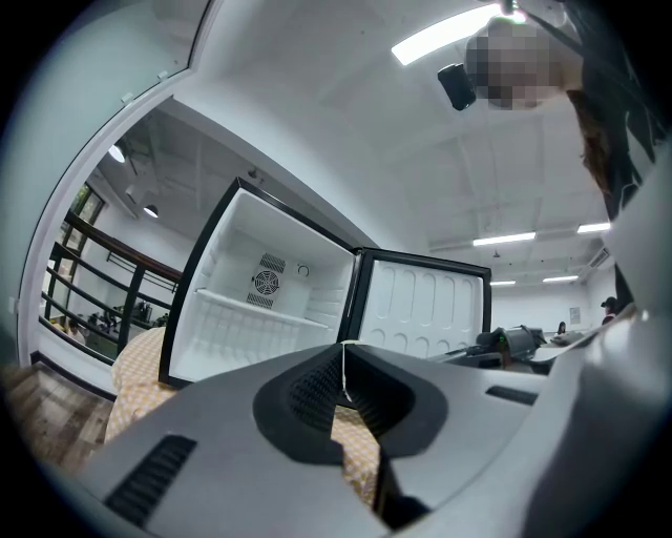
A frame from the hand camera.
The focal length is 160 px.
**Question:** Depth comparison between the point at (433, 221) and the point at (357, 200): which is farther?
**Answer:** The point at (433, 221).

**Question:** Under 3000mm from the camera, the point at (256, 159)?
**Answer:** Yep.

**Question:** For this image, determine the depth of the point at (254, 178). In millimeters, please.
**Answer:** 2346mm.

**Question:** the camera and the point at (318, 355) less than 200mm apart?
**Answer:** Yep.

